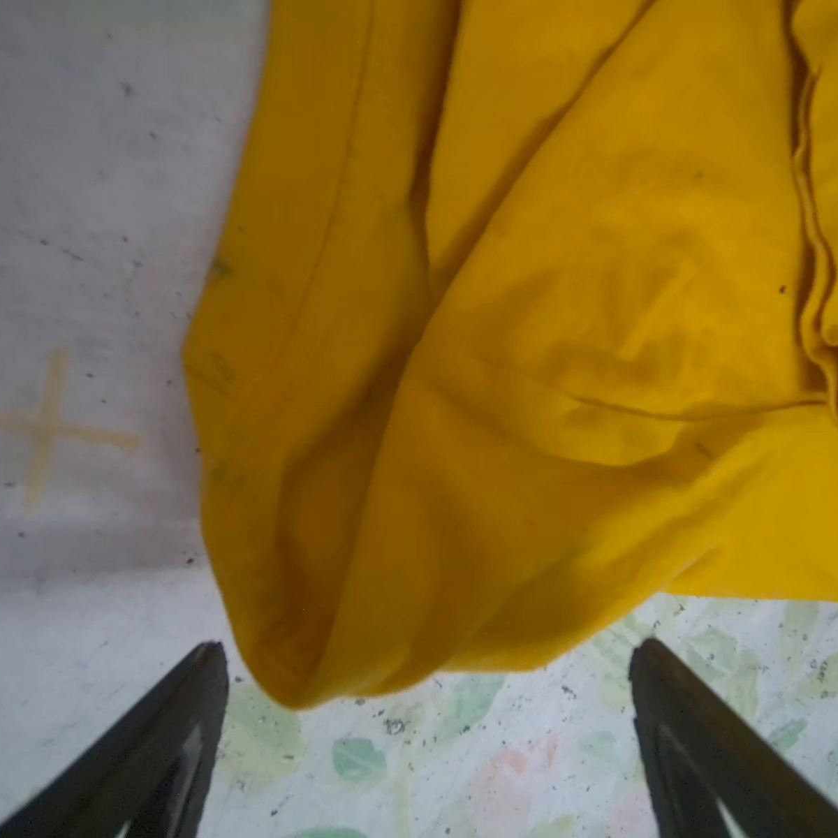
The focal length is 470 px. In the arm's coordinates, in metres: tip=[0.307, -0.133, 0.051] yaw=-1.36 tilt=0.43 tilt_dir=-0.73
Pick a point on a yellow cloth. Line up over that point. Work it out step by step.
Yellow cloth: at (660, 301)
Where the gripper would land: (427, 675)
Error right in the image: about 0.071 m
Error up in the image: about 0.068 m
Image right, in the arm's axes = (cos(yaw), sin(yaw)) = (cos(-1.36), sin(-1.36)) = (0.209, -0.978)
Image up, in the arm's axes = (-sin(yaw), cos(yaw)) = (0.978, 0.209)
Move = error right * image right + error up * image up = 0.071 * (0.209, -0.978) + 0.068 * (0.978, 0.209) = (0.081, -0.055) m
Target = tip + move = (0.307, -0.133) + (0.081, -0.055) = (0.388, -0.188) m
Distance to move = sqrt(0.081^2 + (-0.055)^2) = 0.098 m
Lined up before moving (within 0.02 m)? 0.098 >= 0.02, so no
